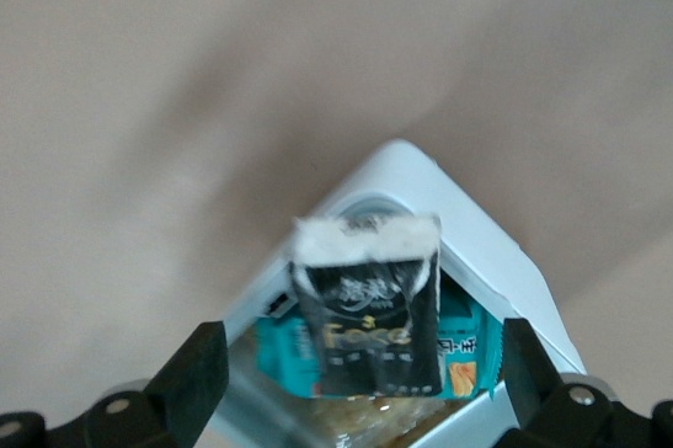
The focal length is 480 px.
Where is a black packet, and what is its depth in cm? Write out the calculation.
Position in the image: (364, 275)
Endpoints: (302, 307), (437, 305)
Span in the image = √((437 - 302)² + (307 - 305)²) = 135 px
True span ≈ 4.7 cm
Depth = focal length × true span / span in the image = 480 × 4.7 / 135 = 16.7 cm
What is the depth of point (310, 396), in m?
0.224
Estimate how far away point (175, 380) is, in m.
0.115
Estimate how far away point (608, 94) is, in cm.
28.2
